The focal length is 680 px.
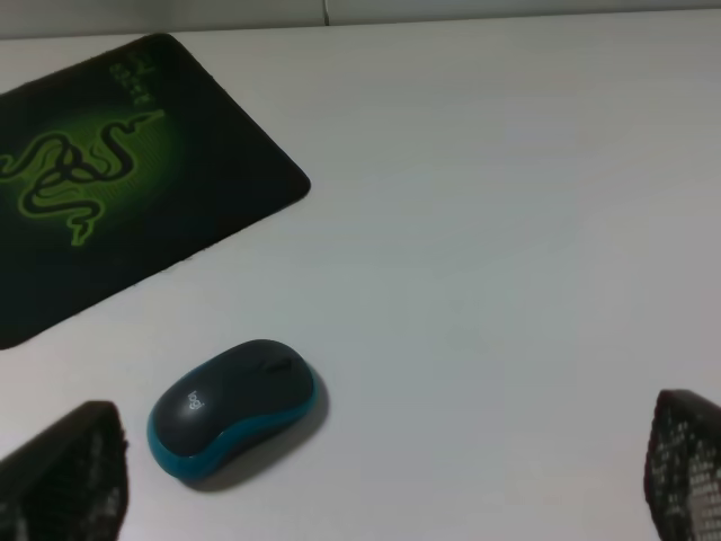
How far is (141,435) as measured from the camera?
40.5 centimetres

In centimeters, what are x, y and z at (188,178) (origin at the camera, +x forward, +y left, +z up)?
(53.2, 13.3, 7.5)

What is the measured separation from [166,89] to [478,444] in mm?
416

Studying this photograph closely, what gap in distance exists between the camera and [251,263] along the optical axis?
1.574 feet

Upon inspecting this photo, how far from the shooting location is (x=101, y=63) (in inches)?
25.10

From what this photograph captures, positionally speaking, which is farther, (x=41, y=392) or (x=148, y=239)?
(x=148, y=239)

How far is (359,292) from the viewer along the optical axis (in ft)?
1.498

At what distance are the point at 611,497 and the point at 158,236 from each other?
344mm

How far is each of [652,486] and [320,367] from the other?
31.4 cm

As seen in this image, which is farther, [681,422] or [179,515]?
[179,515]

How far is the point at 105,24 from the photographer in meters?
0.659

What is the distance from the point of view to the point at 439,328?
0.434m

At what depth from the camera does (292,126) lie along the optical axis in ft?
1.863

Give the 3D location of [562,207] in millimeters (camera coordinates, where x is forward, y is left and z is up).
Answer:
(489, -147, 48)

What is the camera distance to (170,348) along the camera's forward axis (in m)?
0.441

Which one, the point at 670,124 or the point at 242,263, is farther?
the point at 670,124

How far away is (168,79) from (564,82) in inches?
13.65

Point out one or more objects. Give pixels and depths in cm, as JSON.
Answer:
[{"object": "mouse", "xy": [236, 408], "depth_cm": 37.1}, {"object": "table", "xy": [506, 168], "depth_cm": 51.8}]
